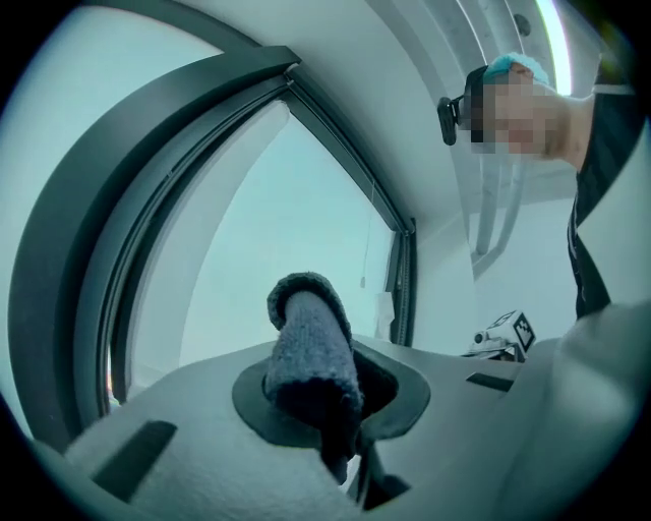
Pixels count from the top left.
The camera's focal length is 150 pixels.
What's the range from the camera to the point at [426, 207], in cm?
It's 67.9 centimetres away.
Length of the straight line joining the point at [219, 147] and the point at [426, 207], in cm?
85.3 centimetres or so.
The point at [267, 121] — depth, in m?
0.296 metres, roughly.
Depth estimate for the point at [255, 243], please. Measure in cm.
Roughly 31.4 centimetres.
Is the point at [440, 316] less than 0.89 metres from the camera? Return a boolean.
True
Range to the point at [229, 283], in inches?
Approximately 10.6 inches.
